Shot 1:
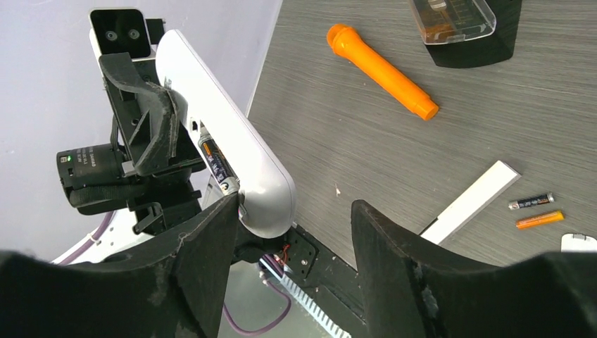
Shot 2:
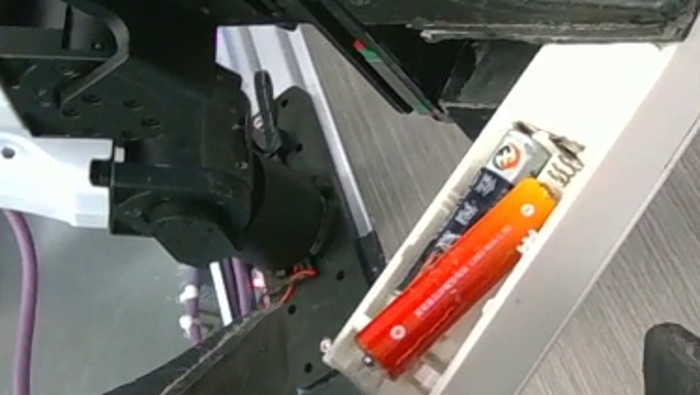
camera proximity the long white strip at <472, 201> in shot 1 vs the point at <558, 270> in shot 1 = the point at <558, 270> in shot 1
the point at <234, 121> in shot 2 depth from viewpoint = 42.4 centimetres
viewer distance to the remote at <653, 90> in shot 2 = 13.6 centimetres
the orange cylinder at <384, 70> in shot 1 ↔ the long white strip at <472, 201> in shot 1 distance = 22.1 centimetres
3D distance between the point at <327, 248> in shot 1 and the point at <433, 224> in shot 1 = 20.7 centimetres
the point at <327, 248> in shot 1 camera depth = 54.3 centimetres
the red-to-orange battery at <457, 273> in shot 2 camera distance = 13.6 centimetres
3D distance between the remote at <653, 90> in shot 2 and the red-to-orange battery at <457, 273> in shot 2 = 4.7 centimetres
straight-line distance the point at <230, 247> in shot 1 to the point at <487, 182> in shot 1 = 33.1 centimetres
